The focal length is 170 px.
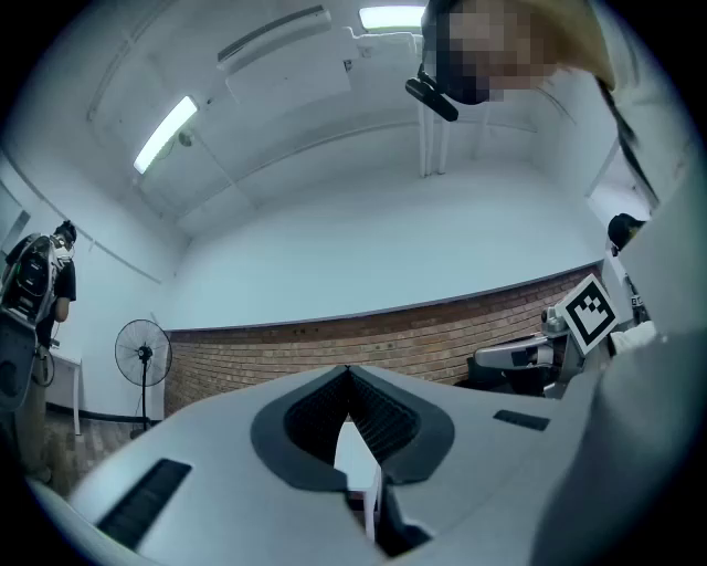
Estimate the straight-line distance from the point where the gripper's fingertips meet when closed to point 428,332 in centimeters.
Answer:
118.9

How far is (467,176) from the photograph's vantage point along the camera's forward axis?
1571 millimetres

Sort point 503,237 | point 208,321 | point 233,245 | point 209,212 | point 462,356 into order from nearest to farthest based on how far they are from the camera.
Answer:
point 462,356, point 503,237, point 208,321, point 233,245, point 209,212

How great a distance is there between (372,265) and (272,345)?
3.676 feet

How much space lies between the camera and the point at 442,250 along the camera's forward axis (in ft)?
4.03

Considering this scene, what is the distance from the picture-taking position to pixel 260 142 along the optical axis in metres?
1.59

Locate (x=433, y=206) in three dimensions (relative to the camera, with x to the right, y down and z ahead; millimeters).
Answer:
(766, -738, 1450)

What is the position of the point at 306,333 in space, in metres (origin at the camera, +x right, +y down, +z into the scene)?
(-0.399, 0.426, 1.333)

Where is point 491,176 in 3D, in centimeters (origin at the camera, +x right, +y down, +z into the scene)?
(168.5, -131.0, 151.2)

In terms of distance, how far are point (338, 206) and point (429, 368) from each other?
1737 millimetres

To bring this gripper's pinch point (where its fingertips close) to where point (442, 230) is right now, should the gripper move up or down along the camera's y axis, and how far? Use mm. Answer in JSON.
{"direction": "up", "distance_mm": 501}

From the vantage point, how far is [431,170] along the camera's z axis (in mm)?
1677

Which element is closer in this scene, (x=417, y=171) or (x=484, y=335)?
(x=484, y=335)

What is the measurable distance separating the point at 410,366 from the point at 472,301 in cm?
69.4

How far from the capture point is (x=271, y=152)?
5.680 ft

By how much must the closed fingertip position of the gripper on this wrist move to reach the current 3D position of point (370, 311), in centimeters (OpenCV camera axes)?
(10.5, 15.0, 104.5)

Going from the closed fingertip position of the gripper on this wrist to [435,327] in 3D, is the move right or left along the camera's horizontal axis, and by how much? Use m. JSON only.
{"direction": "right", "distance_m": 0.587}

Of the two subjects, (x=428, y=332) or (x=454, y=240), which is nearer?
(x=428, y=332)

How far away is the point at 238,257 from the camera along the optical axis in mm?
1789

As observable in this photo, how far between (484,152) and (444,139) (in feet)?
2.87

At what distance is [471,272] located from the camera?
109.9 centimetres

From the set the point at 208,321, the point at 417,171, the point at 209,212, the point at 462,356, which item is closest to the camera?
the point at 462,356

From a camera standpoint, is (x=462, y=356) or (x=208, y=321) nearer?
(x=462, y=356)

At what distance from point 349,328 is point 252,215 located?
2171mm

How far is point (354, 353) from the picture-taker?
118.1 cm

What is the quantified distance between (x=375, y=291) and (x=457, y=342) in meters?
0.71

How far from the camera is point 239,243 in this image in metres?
1.91
